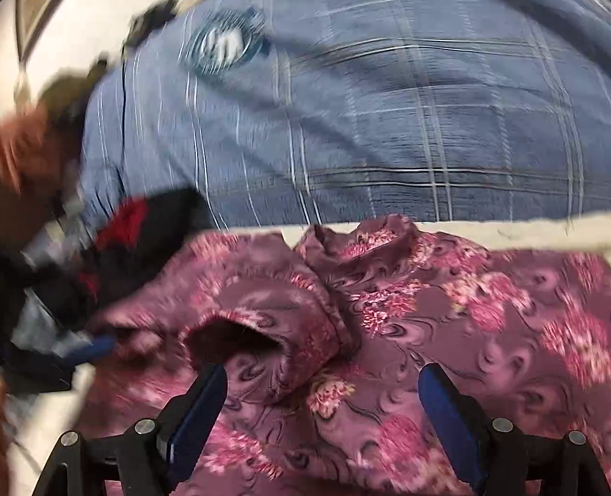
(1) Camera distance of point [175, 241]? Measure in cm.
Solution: The camera is 37.3 cm from point [175, 241].
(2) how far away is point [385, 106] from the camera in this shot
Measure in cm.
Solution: Looks like 26.5 cm.
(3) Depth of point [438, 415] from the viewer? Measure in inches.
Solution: That's 3.0 in.
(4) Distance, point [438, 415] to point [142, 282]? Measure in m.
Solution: They're about 0.366 m apart.
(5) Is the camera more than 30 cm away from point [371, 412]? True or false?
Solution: False
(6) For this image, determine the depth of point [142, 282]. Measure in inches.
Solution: About 13.2 in from the camera.
